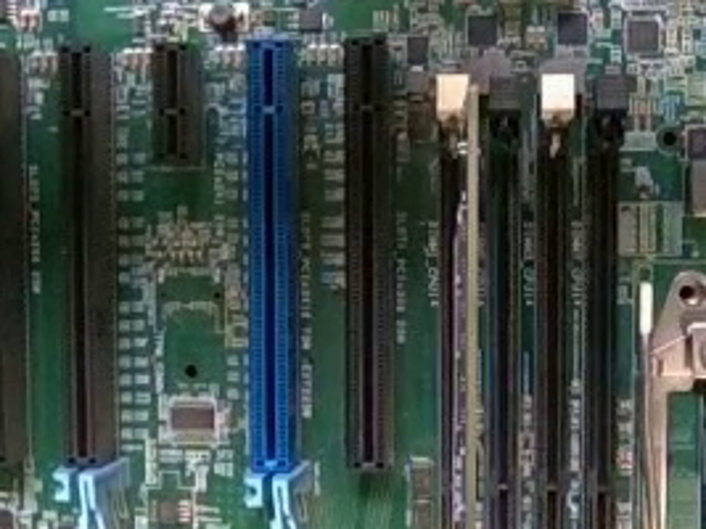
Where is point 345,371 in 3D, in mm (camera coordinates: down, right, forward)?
(23, -2, 225)

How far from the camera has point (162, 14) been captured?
23.0 cm

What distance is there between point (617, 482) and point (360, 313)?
2.56 inches

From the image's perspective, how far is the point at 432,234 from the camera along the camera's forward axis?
22.3 cm

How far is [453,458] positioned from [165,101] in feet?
0.319

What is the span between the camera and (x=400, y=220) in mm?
223

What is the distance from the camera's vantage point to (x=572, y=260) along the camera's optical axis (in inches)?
8.59

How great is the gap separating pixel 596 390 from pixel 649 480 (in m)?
0.022

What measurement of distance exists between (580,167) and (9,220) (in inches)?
4.86

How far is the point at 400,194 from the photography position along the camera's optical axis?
223mm

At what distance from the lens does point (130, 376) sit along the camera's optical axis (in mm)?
230

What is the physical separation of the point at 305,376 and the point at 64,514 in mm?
63

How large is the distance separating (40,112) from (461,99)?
94 millimetres

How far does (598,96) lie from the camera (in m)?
0.202

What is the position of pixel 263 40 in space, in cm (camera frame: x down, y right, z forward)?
(-4.6, -1.8, 21.7)

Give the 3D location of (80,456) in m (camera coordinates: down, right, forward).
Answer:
(0.041, -0.058, 0.221)

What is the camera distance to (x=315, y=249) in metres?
0.226

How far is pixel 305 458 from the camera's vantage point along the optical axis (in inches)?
8.90
